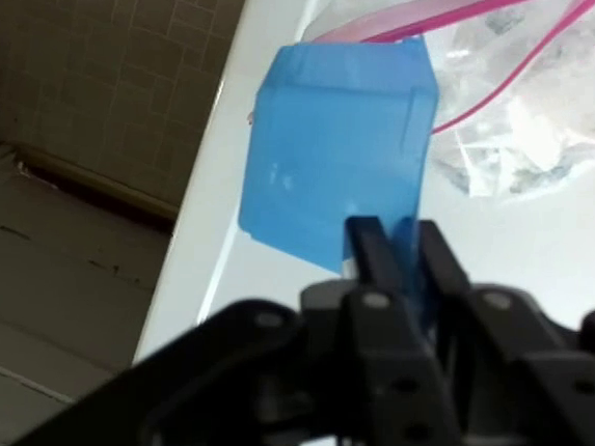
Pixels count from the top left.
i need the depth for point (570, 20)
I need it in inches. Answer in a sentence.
I'd say 15.1 in.
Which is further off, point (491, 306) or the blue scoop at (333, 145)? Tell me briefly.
The blue scoop at (333, 145), I'd say.
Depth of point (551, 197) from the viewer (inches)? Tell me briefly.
18.3 in or so.
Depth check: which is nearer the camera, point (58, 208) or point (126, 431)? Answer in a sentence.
Point (126, 431) is nearer.
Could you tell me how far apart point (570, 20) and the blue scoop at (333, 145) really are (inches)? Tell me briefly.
Somewhere around 10.4 in.
